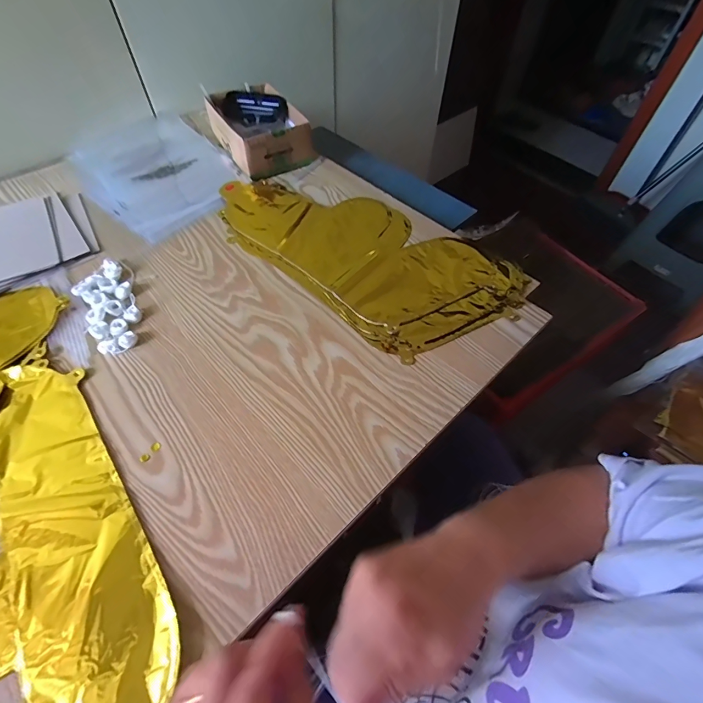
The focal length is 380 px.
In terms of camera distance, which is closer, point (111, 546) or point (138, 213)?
point (111, 546)

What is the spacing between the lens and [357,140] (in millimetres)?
1466

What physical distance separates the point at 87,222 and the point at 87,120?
27.7cm

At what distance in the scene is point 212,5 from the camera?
0.811 meters

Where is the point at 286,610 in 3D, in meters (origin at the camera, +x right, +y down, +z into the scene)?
(-0.043, 0.173, 0.256)

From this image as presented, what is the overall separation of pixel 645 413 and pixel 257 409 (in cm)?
86.6

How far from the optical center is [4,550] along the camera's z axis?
33.6 cm

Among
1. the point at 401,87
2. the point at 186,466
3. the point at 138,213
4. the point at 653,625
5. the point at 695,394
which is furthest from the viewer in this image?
the point at 401,87

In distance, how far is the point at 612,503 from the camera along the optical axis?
11.91 inches

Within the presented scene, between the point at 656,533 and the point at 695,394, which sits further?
the point at 695,394

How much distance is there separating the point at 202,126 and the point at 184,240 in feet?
1.148

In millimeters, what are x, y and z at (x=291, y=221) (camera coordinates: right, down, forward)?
(-94, -204, 598)

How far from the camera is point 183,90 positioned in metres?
0.880

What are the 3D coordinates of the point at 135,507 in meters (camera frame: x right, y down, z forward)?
(-0.201, 0.145, 0.355)

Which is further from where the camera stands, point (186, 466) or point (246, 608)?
point (186, 466)

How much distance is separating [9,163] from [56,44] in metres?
0.213

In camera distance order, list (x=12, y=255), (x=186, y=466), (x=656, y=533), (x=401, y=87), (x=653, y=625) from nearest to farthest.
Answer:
(x=653, y=625) < (x=656, y=533) < (x=186, y=466) < (x=12, y=255) < (x=401, y=87)

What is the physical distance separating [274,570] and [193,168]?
0.661 metres

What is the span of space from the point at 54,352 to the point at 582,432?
3.190 ft

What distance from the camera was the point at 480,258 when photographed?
1.839ft

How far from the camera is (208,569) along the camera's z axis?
12.90 inches

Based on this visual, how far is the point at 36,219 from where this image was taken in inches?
22.92

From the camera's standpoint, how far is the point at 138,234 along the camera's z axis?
1.901 ft
